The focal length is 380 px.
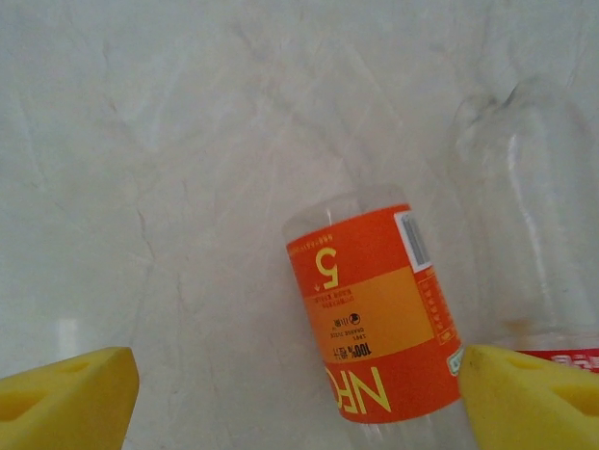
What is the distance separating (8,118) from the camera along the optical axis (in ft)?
0.701

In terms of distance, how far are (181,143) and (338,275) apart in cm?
12.7

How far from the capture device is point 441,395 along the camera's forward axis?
136 mm

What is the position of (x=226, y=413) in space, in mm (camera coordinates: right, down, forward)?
(-36, 92, 183)

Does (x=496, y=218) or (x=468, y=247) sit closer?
(x=496, y=218)

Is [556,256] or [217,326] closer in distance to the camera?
[556,256]

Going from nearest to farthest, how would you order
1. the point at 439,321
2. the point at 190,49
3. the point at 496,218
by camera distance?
the point at 439,321
the point at 496,218
the point at 190,49

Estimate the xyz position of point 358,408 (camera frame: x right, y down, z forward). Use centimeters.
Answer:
(2.2, 6.9, 14.3)

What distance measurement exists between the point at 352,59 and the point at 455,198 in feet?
0.345

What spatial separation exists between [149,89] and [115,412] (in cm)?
19.3

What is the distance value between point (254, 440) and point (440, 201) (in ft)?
0.521

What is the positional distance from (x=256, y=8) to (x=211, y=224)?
144 mm

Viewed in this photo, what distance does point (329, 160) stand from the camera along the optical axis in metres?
0.218

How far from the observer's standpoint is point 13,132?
212 mm

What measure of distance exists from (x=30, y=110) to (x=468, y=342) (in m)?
0.277

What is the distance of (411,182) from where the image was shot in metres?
0.217

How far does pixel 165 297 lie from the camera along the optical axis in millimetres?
195

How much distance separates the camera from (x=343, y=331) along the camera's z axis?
0.145 metres

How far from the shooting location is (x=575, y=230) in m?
0.160

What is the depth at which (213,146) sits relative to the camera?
216mm

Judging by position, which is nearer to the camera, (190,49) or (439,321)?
(439,321)

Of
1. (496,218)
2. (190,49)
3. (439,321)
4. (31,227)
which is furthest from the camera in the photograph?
(190,49)

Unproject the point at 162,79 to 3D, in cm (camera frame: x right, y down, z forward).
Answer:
(-8.2, -8.7, 22.5)
